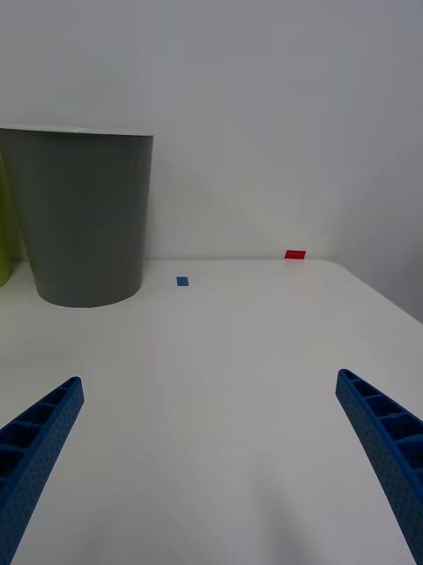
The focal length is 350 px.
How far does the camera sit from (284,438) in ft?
0.935

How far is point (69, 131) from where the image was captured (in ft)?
1.269

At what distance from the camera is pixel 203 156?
59.9cm

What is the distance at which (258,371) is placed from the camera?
14.59 inches

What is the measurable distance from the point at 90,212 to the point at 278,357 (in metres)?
0.288

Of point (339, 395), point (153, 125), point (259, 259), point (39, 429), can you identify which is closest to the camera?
point (39, 429)

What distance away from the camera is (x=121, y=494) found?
0.779 feet

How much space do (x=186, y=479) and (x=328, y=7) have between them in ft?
2.130

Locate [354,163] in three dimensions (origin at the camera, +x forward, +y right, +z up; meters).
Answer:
(0.619, 0.264, 0.218)

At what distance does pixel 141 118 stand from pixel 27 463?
0.572m

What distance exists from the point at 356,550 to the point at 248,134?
56.5 centimetres

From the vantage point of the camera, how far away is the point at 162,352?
0.398m

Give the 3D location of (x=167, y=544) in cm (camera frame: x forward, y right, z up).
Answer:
(20.9, -2.4, -15.8)

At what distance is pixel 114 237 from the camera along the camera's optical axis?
461 millimetres

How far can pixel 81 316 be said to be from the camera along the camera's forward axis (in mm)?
464

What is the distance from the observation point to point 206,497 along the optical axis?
23.7 cm

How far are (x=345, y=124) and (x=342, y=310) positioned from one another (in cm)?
32.7

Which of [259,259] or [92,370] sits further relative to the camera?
[259,259]

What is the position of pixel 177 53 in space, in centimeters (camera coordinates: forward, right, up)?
(53.2, -4.7, 35.9)

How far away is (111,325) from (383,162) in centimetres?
54.7

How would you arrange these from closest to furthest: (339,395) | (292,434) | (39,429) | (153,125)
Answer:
(39,429) → (339,395) → (292,434) → (153,125)

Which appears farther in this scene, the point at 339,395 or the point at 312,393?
the point at 312,393

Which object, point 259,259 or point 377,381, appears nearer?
point 377,381
